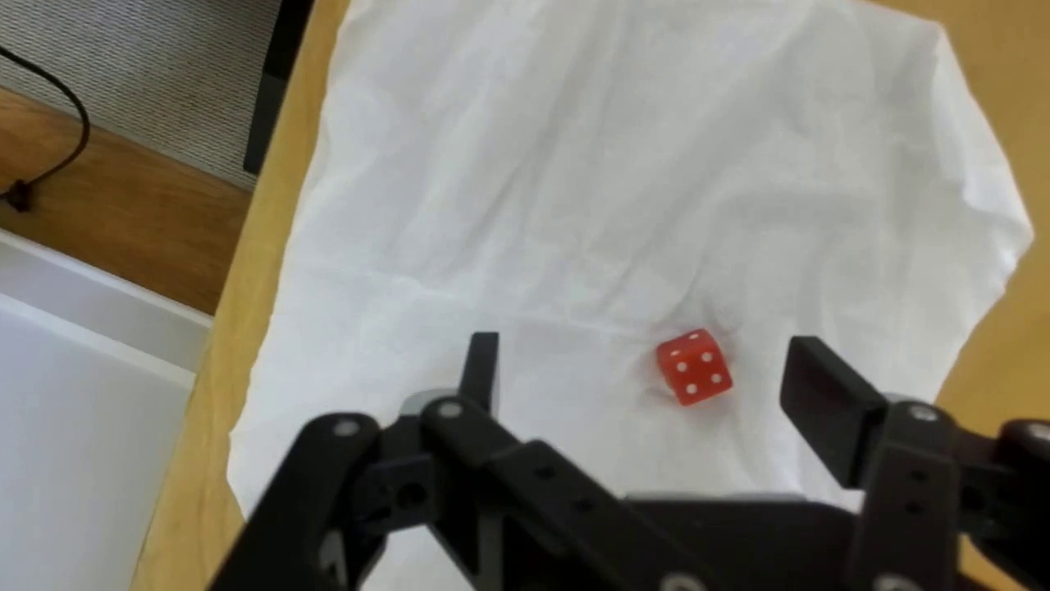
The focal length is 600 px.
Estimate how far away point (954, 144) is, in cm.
15.5
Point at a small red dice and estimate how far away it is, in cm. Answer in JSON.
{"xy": [691, 359], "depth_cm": 16.9}
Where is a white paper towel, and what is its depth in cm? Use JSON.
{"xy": [618, 173], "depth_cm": 16.6}
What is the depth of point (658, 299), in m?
0.173
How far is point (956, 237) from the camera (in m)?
0.160
